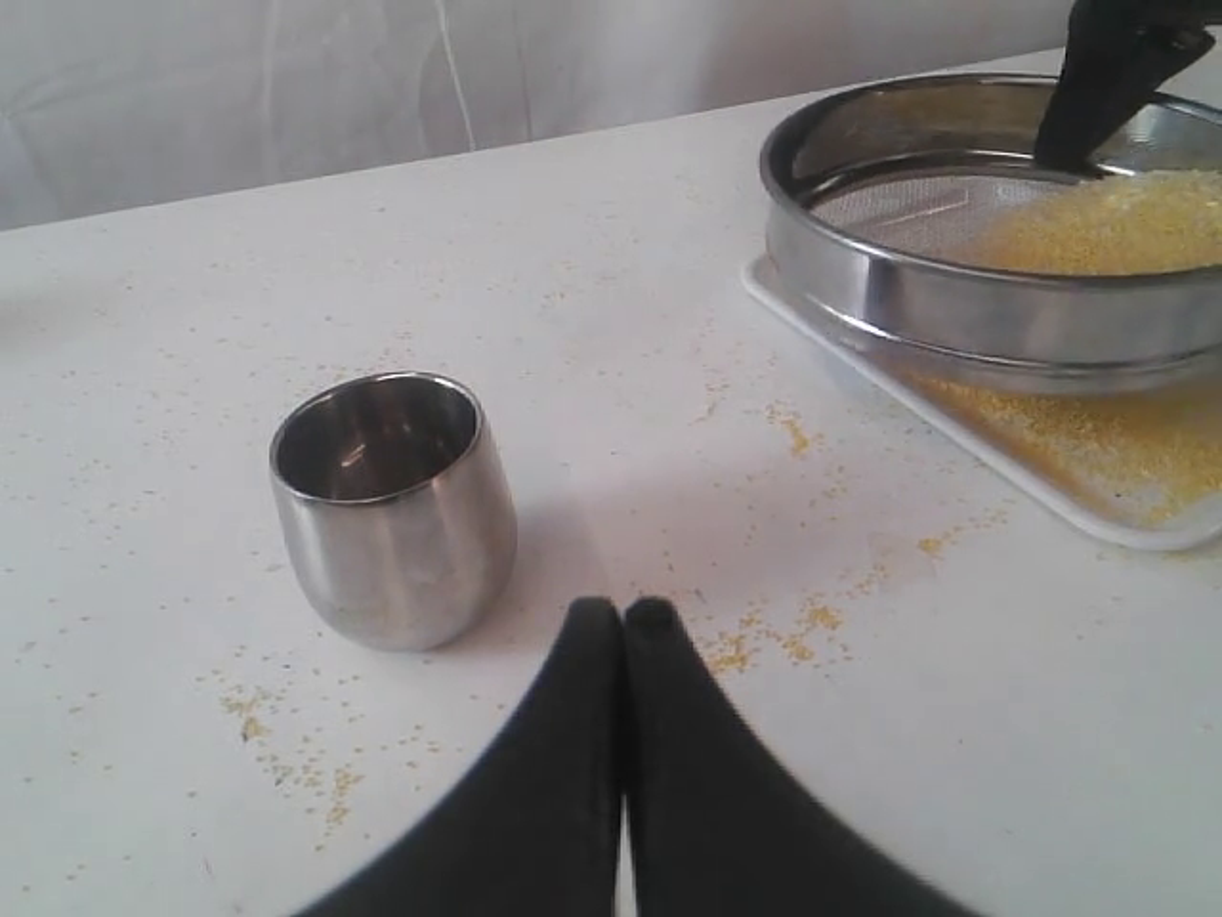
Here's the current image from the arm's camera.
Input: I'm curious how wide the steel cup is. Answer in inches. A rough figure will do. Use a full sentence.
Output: The width of the steel cup is 3 inches.
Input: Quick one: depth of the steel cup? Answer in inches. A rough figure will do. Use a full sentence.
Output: The steel cup is at a depth of 10 inches.
